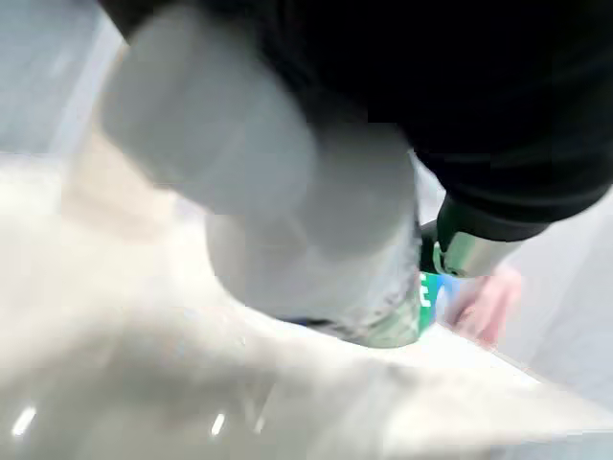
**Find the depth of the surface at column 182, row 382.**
12.8 cm

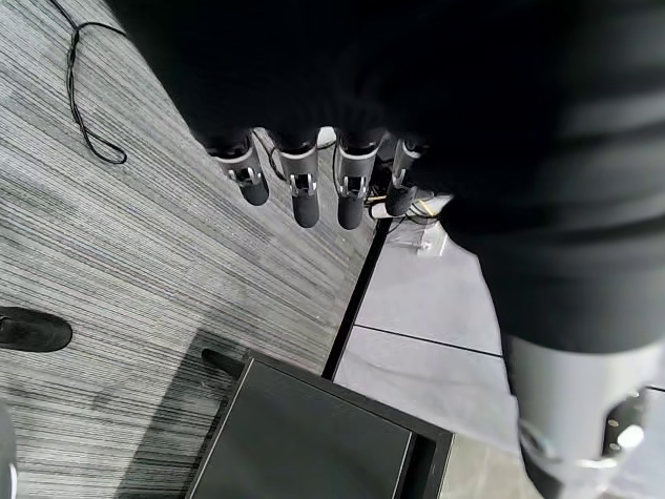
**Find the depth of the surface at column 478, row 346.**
79.2 cm

